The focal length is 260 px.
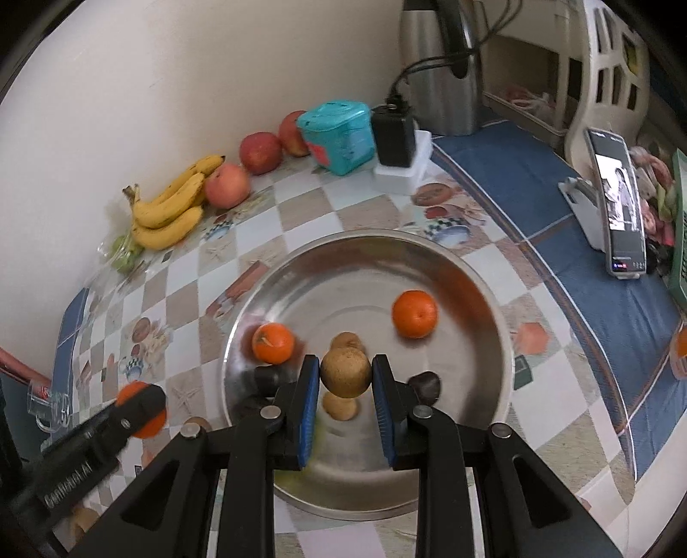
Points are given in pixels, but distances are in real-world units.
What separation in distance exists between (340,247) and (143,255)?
43.0 cm

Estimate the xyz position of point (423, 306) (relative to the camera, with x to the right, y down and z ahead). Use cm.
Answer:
(6.0, 0.8, 18.8)

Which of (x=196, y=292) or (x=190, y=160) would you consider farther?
(x=190, y=160)

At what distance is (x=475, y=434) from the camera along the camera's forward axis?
70 millimetres

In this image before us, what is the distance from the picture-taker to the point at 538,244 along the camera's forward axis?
0.21 m

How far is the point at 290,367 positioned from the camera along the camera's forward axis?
225mm

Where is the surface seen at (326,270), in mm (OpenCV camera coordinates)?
(-15, -24, 250)

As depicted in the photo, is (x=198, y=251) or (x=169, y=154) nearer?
(x=198, y=251)

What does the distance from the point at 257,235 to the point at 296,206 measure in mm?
62

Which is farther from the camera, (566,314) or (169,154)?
(169,154)

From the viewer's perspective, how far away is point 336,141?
11.23 inches

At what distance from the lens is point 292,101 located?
37.5 cm

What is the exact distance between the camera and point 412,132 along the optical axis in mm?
241

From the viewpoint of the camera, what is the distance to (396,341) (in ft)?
0.70

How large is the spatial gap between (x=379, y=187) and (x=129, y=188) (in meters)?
0.44

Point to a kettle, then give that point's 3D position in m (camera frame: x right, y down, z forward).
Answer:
(438, 96), at (0.145, -0.300, 0.295)

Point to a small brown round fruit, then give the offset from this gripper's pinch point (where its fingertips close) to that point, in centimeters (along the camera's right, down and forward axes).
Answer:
(346, 372), offset (0.1, -0.2, -1.6)

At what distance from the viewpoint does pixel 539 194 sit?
0.24m

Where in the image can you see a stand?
(585, 213)

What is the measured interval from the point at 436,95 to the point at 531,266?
29.2cm
